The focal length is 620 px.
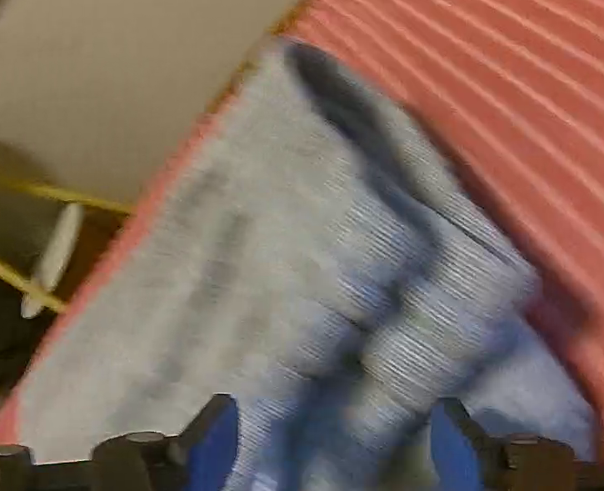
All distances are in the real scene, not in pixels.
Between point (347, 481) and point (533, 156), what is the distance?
0.150 meters

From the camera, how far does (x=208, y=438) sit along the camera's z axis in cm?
10.6

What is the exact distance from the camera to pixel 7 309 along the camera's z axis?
1.997 metres

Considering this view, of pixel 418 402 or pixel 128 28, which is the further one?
pixel 128 28

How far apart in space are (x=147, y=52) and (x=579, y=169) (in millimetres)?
1914

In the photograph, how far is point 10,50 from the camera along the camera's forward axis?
5.983ft

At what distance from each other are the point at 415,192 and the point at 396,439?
86 mm

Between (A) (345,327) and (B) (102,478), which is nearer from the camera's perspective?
(B) (102,478)

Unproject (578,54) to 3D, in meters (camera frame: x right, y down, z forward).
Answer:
(0.120, -0.085, 0.244)

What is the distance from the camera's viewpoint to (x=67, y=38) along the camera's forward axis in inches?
72.80

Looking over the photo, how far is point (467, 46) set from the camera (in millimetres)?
308

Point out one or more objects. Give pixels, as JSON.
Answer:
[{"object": "pants", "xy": [324, 267]}]

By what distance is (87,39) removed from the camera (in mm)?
1863

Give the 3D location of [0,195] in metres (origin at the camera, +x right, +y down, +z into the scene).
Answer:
(-1.097, -0.189, 2.066)

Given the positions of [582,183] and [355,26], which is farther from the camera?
[355,26]

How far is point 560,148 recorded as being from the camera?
0.233 m

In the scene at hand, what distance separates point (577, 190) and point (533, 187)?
0.022 m

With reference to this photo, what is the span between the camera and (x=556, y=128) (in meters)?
0.238
